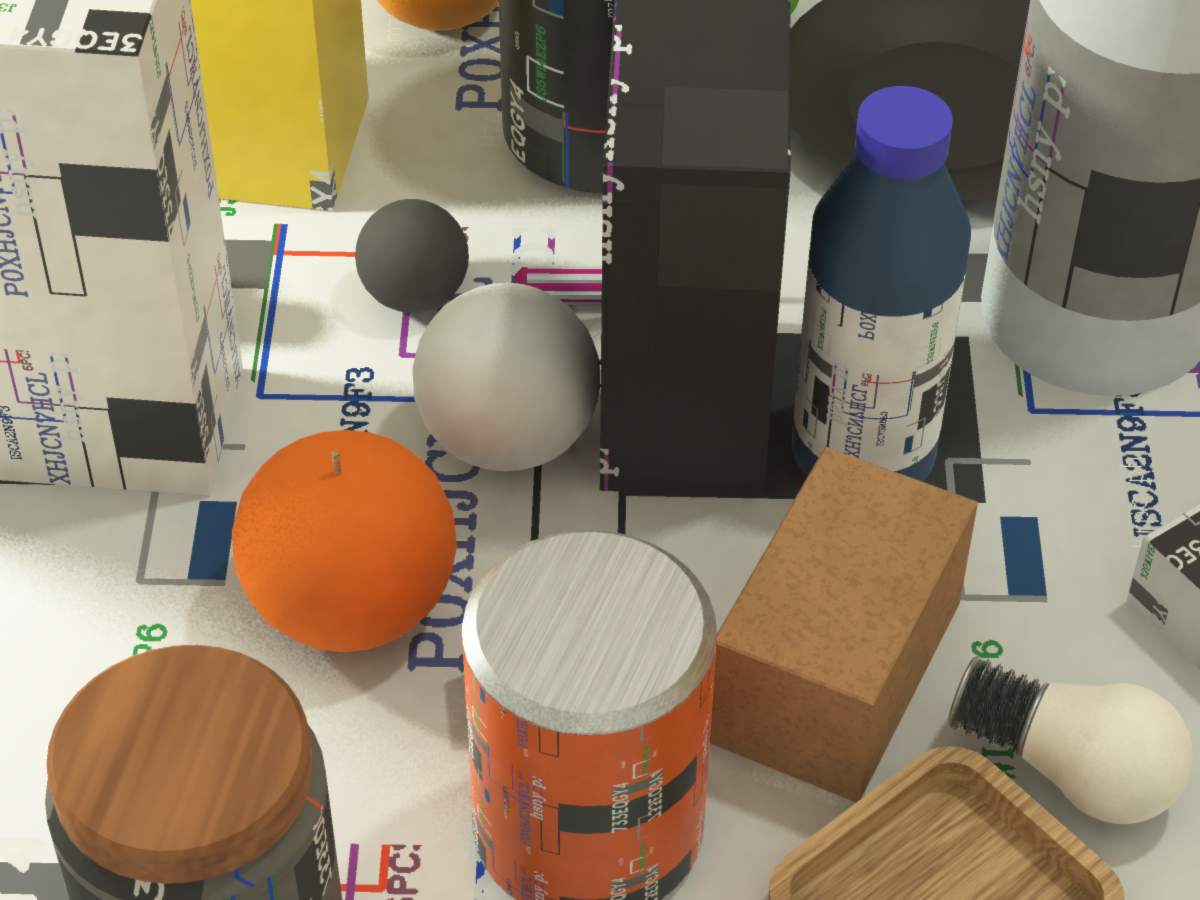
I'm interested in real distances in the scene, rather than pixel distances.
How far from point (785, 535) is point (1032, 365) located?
16.8 centimetres

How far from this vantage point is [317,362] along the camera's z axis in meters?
0.96

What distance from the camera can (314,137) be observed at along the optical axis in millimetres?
988

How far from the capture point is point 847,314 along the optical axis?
855mm

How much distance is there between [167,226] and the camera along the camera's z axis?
82.1 cm

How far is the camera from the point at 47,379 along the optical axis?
2.885 feet

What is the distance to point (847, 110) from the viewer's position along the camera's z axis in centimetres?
105.2

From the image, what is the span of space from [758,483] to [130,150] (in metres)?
0.26

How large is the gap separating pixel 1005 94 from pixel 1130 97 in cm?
21.3

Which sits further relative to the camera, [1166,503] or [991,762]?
[1166,503]

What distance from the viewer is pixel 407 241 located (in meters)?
0.95

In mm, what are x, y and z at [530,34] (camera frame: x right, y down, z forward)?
(-26, -157, 971)

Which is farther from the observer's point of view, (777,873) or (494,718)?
(777,873)

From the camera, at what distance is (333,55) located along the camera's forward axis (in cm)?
98.4

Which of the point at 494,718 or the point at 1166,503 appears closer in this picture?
the point at 494,718

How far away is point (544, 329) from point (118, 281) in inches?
5.76

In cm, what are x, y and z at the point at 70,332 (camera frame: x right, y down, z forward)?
(-17.7, -3.9, 86.1)

